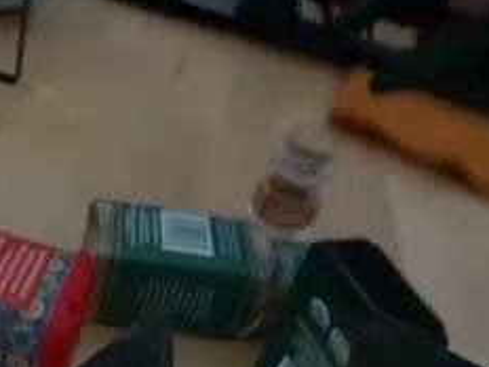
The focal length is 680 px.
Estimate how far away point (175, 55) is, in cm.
57.4
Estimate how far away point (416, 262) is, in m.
0.423
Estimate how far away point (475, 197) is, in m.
0.514
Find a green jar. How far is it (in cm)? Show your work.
Position in the image: (182, 266)
Edge pixels: (181, 330), (197, 211)
Apparent span = √((197 - 181)² + (330 - 211)²) = 120 px
Real span ≈ 5.5 cm
Depth = focal length · real span / apparent span = 680 · 5.5 / 120 = 31.2 cm
